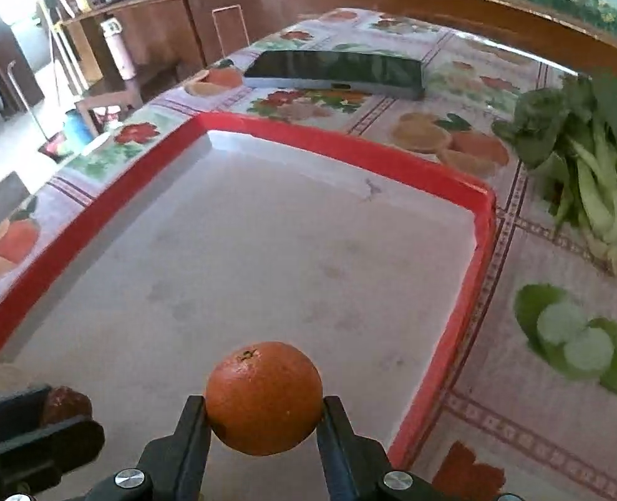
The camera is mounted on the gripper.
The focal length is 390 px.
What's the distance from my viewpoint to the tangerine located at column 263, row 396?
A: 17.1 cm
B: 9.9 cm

B

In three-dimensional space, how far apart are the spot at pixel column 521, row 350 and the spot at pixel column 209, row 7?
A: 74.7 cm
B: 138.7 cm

B

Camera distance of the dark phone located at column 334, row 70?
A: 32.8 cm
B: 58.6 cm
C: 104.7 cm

A

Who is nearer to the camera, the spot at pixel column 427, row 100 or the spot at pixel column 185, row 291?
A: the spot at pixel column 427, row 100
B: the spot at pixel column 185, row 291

B

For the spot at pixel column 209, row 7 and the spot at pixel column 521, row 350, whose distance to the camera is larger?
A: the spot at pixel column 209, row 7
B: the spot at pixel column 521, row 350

A

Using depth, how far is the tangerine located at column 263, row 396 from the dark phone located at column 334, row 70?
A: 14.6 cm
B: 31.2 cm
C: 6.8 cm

B

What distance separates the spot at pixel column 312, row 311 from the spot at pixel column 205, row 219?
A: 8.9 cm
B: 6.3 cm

A

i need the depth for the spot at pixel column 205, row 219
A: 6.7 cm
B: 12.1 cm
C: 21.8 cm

C

